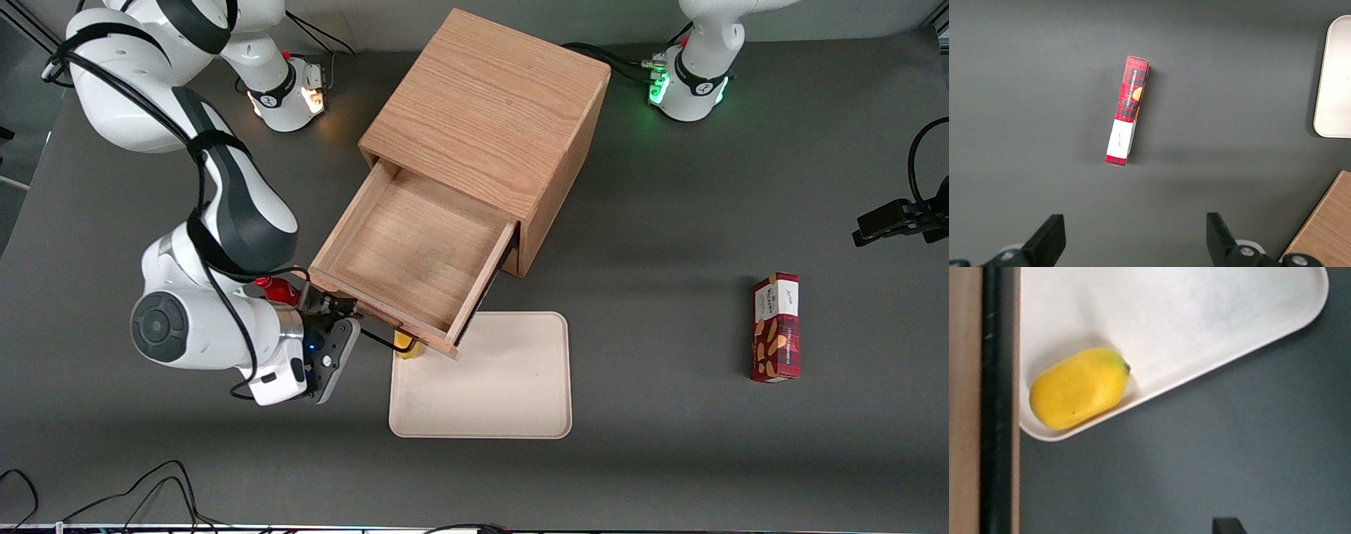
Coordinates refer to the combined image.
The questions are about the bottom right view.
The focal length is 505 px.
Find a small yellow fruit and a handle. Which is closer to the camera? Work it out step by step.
Small yellow fruit: at (1078, 388), depth ≈ 37.4 cm
Handle: at (995, 434), depth ≈ 14.4 cm
Depths: 14.4 < 37.4
Answer: handle
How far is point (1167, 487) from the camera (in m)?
0.41
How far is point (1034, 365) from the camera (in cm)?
42.9
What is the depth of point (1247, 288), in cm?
38.8
